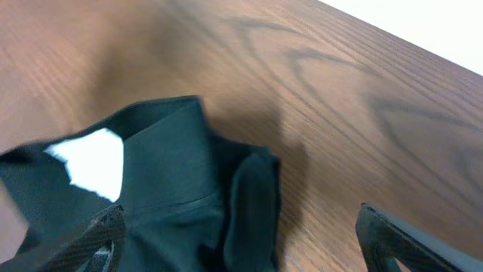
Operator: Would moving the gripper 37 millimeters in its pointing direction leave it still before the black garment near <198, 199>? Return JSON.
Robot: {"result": true}
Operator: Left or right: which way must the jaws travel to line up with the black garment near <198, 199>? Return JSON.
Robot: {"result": "left"}
